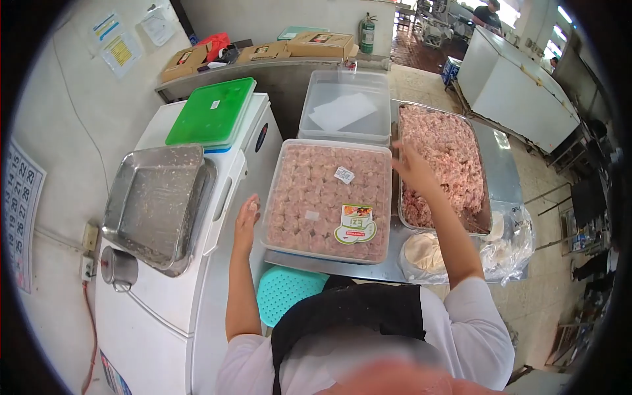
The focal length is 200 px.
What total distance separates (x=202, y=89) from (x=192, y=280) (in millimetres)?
705

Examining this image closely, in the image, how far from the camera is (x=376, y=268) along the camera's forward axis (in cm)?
53.7

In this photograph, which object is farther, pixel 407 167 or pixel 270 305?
pixel 270 305

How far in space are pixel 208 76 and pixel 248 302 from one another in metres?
1.033

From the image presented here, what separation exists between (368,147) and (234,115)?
0.424 m

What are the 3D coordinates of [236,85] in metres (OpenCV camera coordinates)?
(-0.286, -0.417, 0.616)

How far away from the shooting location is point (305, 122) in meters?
0.669

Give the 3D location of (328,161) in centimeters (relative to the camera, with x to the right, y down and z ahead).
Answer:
(3.5, -10.0, 52.0)

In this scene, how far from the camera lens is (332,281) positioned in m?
0.753

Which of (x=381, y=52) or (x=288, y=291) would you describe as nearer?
(x=288, y=291)

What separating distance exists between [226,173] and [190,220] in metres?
0.166

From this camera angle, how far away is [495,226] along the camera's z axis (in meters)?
0.453

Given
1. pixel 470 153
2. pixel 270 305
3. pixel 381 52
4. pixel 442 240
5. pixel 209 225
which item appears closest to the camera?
pixel 442 240

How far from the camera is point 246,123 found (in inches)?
22.95

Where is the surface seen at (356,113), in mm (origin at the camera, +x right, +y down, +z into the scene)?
(153, -316, 683)

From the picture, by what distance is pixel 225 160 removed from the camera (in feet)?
1.774

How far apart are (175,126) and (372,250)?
763 millimetres

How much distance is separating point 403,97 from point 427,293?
83.96 inches

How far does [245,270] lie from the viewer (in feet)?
1.357

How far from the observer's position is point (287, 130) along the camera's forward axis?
1.205m

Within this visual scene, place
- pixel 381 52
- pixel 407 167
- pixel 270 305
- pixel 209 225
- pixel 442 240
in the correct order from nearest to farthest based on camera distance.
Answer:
pixel 442 240, pixel 407 167, pixel 209 225, pixel 270 305, pixel 381 52

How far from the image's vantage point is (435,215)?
36.8 cm
